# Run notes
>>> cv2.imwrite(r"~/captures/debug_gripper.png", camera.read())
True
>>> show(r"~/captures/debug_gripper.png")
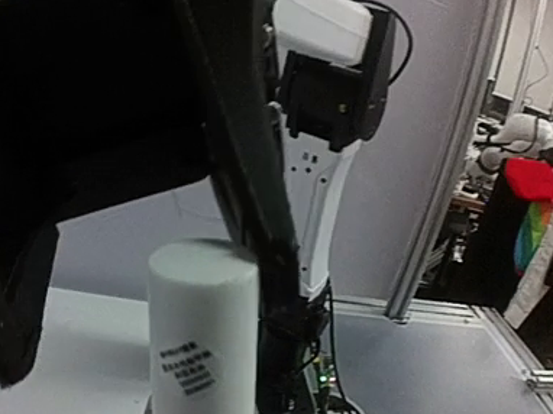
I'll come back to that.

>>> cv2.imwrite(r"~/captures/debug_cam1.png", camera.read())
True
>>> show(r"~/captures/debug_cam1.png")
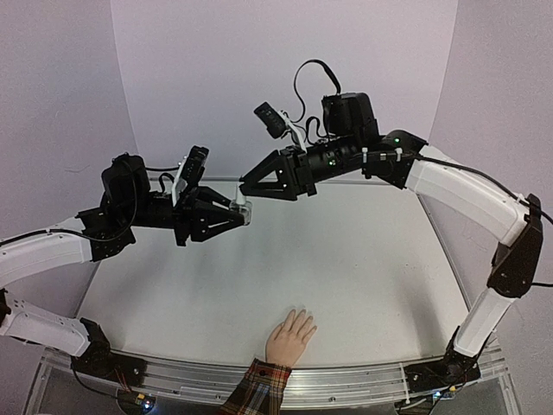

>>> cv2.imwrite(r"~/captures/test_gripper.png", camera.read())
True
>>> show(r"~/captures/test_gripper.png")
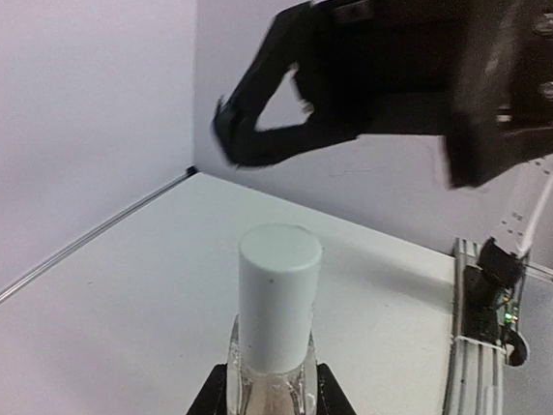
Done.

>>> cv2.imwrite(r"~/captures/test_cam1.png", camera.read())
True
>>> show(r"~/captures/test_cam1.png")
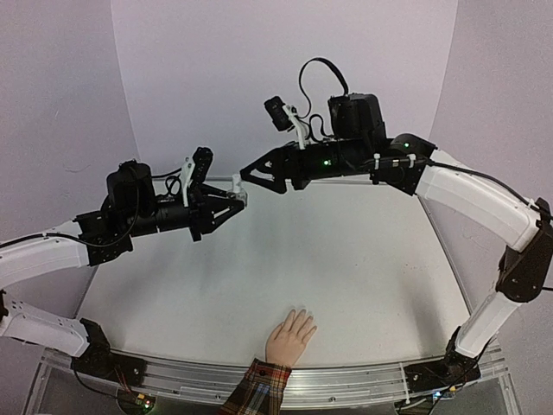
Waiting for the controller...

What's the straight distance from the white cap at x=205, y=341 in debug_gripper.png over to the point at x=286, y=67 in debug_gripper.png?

About 17.0 inches.

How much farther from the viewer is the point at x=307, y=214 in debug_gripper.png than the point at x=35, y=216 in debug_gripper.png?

About 16.1 inches.

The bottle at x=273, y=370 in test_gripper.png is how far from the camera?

About 2.7 inches.

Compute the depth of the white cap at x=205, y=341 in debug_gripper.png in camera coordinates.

About 2.5 inches.

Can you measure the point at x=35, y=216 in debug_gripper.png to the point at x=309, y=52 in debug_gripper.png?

About 11.5 inches.

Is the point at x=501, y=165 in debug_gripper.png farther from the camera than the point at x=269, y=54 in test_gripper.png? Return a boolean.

True

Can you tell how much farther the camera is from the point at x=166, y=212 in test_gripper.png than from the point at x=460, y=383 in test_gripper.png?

About 13.2 inches.

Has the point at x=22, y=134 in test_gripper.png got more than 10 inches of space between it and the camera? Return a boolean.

True

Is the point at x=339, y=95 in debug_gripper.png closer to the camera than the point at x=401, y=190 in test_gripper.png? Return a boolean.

True

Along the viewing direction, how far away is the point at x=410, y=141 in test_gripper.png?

About 26.1 inches.

